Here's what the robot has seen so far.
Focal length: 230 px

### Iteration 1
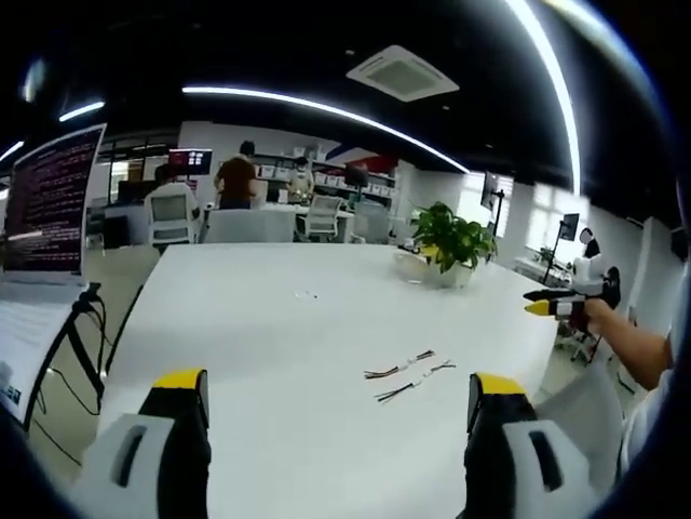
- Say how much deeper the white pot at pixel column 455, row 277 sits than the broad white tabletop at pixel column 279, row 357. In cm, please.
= 46.2
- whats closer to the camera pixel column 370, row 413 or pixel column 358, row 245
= pixel column 370, row 413
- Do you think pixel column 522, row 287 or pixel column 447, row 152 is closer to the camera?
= pixel column 522, row 287

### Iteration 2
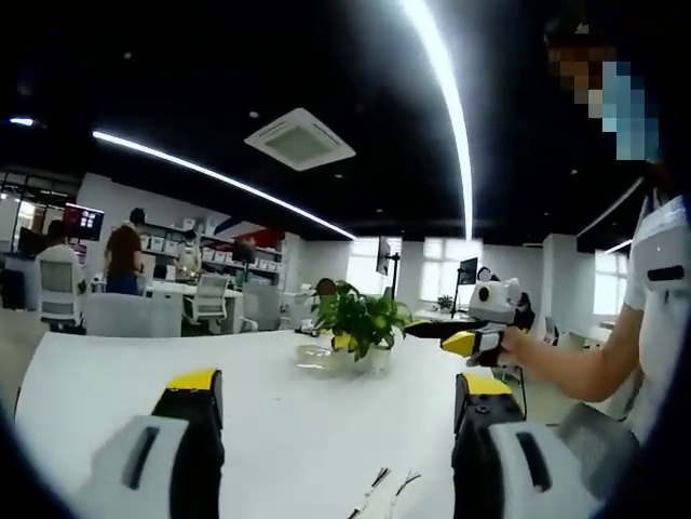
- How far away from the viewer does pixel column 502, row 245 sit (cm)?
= 493.5
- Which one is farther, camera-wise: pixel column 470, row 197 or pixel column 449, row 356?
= pixel column 470, row 197

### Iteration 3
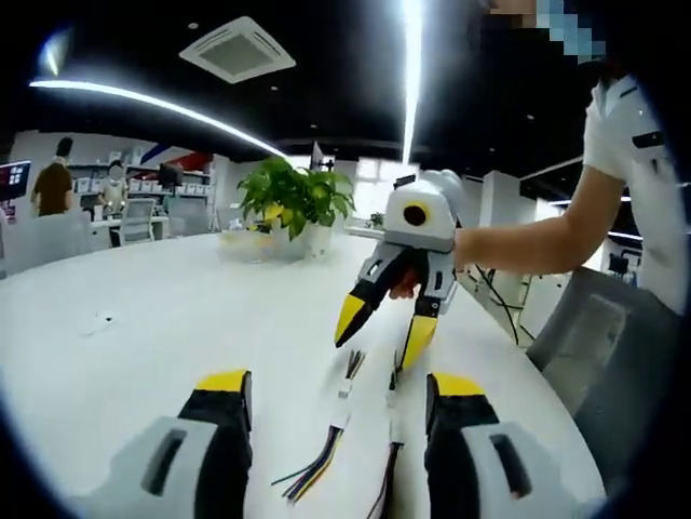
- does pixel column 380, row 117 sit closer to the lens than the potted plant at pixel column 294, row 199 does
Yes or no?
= No
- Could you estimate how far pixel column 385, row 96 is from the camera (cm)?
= 260.9
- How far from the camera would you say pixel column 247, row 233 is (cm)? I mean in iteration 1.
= 108.1
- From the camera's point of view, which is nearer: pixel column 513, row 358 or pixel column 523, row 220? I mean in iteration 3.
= pixel column 513, row 358

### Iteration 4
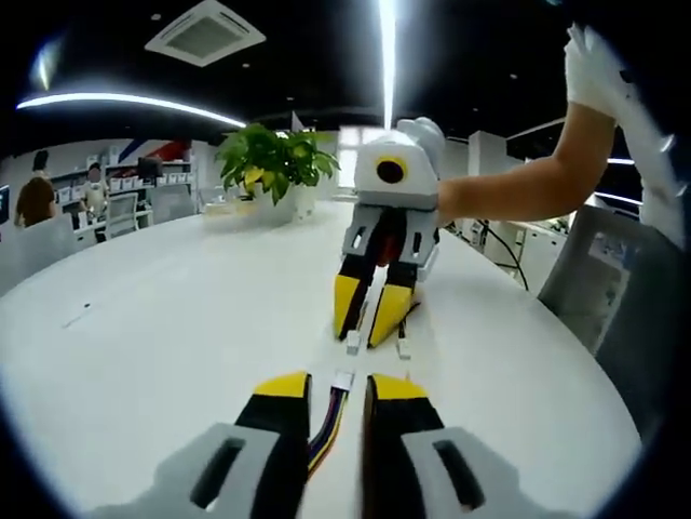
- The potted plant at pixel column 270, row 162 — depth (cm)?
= 54.0
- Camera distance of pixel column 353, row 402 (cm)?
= 11.5
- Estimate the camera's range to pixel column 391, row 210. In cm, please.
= 21.6

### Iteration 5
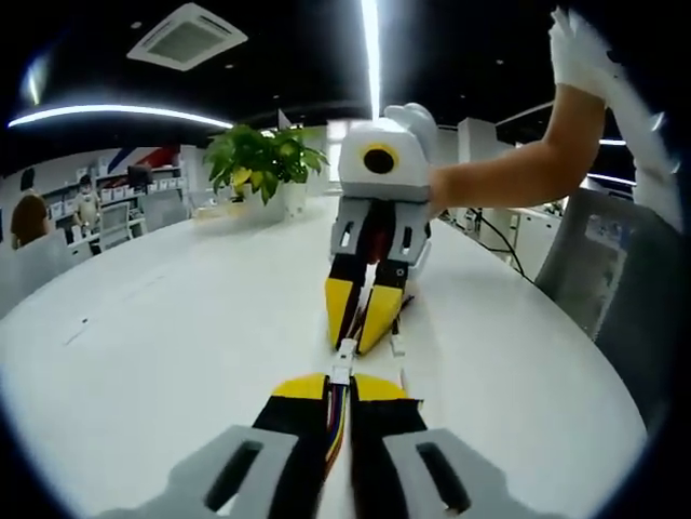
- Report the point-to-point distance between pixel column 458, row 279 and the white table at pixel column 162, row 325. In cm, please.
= 34.8
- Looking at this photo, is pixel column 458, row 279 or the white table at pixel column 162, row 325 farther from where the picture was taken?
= pixel column 458, row 279
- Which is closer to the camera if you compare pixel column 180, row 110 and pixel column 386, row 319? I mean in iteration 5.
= pixel column 386, row 319
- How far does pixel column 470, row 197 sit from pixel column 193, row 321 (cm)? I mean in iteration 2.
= 426.1
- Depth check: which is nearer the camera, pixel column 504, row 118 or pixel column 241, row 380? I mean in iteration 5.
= pixel column 241, row 380
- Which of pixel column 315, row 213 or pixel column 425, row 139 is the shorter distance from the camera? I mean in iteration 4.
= pixel column 425, row 139
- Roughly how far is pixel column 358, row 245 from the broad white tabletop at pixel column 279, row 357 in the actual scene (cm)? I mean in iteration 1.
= 104.4
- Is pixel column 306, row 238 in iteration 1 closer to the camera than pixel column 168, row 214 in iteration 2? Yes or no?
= Yes
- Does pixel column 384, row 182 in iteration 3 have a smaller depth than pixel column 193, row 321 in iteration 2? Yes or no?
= No
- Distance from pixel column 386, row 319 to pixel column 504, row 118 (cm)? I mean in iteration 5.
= 595.7
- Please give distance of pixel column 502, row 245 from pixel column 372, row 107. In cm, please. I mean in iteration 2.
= 513.2
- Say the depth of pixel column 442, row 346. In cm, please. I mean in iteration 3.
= 28.4
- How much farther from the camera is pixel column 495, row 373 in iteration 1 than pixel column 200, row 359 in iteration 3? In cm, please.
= 19.8
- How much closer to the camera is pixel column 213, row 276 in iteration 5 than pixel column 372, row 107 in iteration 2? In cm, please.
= 151.6
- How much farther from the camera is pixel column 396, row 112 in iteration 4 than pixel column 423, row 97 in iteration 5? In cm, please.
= 59.3
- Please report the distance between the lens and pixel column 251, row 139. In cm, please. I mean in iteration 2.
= 223.3
